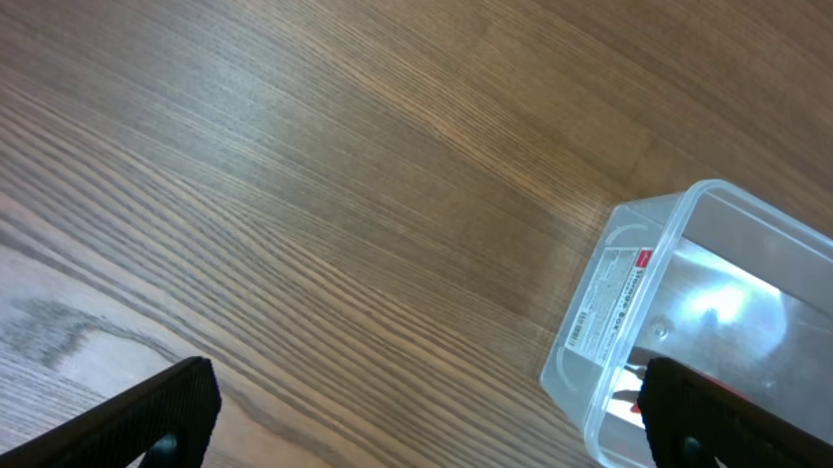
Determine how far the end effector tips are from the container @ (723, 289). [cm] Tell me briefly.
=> That's about 37.7 centimeters.
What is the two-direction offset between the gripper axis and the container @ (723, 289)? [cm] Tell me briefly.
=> Move 24.7 centimeters right and 14.6 centimeters down.
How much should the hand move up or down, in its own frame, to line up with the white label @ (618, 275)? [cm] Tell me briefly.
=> It's 9.1 centimeters down in the gripper's frame.
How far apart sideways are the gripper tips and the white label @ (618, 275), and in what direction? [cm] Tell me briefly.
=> Best guess: 12.4 centimeters right.
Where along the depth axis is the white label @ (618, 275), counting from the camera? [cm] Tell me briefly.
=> Its depth is about 29.7 centimeters.
